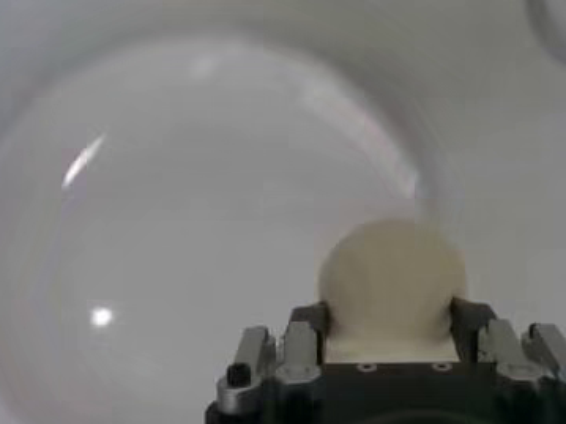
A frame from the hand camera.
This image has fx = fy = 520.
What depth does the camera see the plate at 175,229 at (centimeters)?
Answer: 38.7
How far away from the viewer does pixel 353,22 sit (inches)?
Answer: 15.6
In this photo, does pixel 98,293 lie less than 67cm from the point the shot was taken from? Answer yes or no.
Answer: yes
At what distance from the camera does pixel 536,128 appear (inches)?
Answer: 16.8
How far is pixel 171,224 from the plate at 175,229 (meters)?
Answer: 0.005
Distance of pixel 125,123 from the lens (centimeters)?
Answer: 36.8
